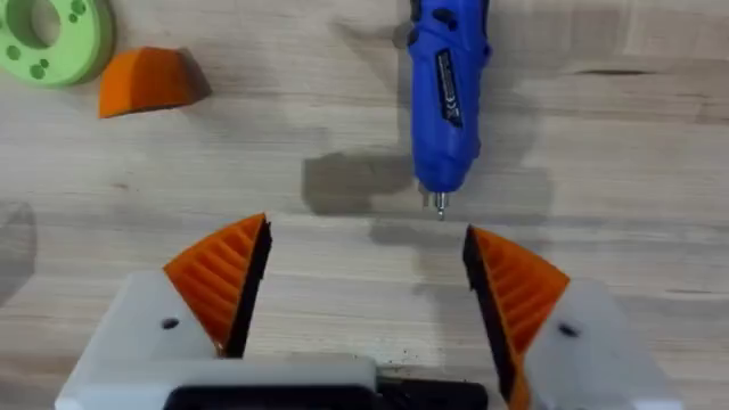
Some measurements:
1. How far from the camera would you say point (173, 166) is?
33.6cm
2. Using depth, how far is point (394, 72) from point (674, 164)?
23.1cm
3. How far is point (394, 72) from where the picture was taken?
31.1cm
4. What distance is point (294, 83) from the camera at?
31.5cm
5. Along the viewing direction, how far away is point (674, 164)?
32.6cm
